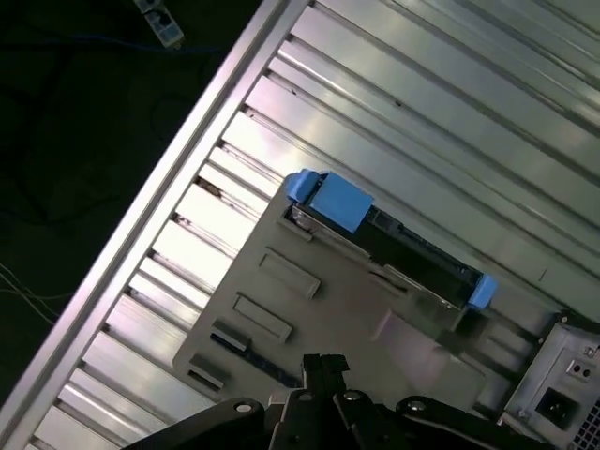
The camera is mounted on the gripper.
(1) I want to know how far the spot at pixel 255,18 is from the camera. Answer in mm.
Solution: 349mm.
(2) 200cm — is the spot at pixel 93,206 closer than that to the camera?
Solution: Yes.
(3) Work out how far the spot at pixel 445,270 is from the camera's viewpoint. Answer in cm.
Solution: 18.8cm.
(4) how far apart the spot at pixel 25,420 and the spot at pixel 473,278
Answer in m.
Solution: 0.396m.
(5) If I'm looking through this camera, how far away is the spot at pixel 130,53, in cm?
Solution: 115.4cm.
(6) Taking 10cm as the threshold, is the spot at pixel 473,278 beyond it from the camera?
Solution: Yes.
